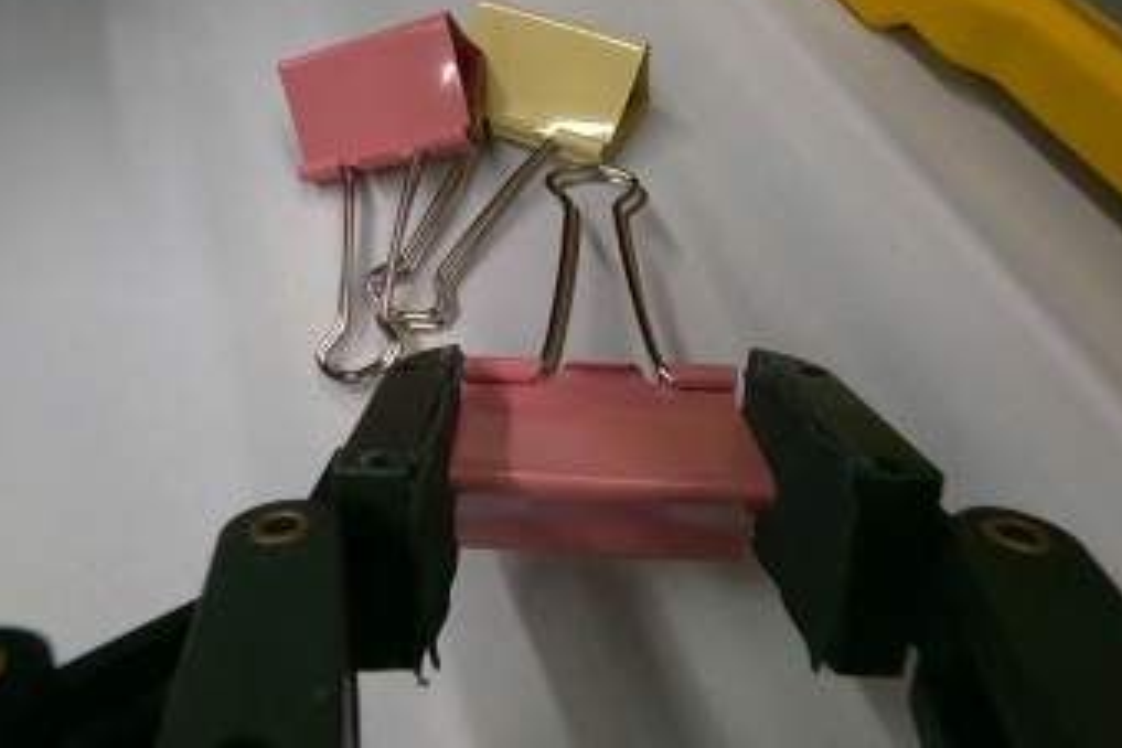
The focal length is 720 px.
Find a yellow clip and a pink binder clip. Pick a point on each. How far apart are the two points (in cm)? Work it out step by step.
Yellow clip: at (570, 74), depth ≈ 14.9 cm
Pink binder clip: at (607, 465), depth ≈ 7.9 cm
Gap across the image ≈ 7.0 cm
Depth gap = 14.9 − 7.9 = 7.0 cm
Total distance = √(gap across the image² + depth gap²) = √(7.0² + 7.0²) = 9.9 cm
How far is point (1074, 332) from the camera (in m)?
0.132
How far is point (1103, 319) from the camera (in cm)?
13.3
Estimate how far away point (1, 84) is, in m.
0.193
